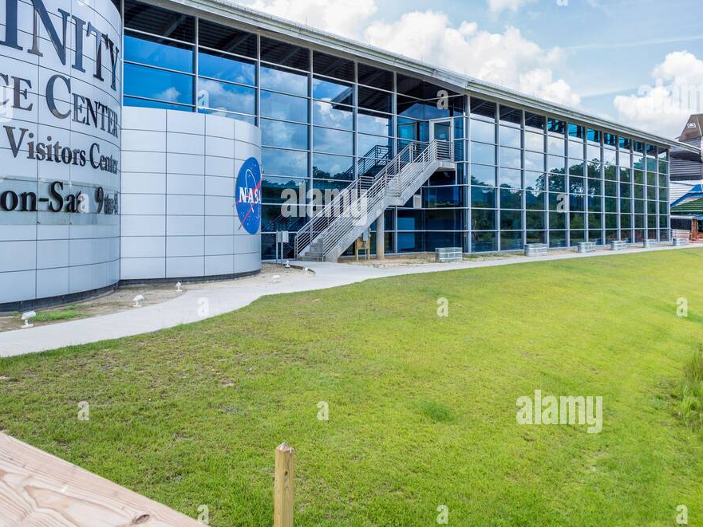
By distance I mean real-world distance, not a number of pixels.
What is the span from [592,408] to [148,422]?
6636 mm

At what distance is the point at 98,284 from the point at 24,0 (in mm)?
7865

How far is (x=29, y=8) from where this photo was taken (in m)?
13.1

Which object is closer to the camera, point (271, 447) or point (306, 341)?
point (271, 447)

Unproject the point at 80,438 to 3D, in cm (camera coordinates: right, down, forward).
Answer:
(-290, 187, 567)

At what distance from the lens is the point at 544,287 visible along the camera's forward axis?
19.9 meters

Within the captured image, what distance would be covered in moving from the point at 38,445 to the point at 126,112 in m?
14.6

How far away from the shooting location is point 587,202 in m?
46.4

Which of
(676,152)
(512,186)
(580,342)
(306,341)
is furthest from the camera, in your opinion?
(676,152)

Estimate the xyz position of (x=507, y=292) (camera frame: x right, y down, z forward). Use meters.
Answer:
(5.08, 0.91, 17.94)

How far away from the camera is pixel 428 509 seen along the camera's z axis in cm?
514

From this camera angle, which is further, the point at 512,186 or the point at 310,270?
the point at 512,186

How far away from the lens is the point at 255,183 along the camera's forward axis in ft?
71.1

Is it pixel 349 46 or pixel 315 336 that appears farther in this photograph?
pixel 349 46

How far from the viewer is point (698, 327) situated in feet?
55.2

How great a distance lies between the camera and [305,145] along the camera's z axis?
2797 centimetres

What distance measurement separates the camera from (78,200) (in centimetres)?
1467

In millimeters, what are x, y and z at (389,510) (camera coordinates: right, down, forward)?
(341, 2263, 5043)

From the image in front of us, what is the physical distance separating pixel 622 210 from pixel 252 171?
141 ft

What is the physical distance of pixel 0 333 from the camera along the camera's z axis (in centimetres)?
1023

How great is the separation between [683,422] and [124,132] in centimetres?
1702

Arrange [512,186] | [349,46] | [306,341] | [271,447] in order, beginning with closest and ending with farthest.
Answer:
[271,447] < [306,341] < [349,46] < [512,186]

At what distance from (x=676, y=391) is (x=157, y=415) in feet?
30.9
